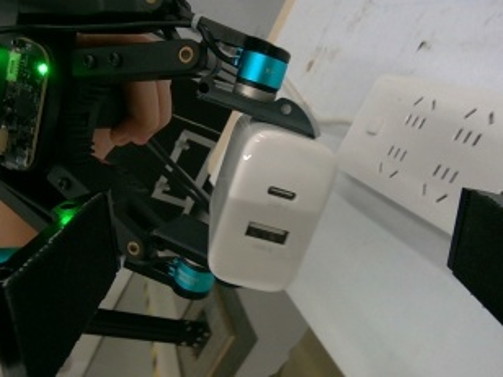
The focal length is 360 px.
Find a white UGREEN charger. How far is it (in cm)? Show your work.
Pixel: (276, 172)
Edges: (239, 284), (291, 133)
Size in pixels = √((291 - 239)² + (284 - 133)²) = 160 px
Physical size ≈ 3.8 cm
Distance = focal length × physical size / size in pixels = 360 × 3.8 / 160 = 8.6 cm
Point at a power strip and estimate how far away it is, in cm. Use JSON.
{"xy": [440, 137], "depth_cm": 22.9}
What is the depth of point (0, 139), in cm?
11.5
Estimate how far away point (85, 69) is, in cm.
10.1
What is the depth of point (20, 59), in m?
0.103
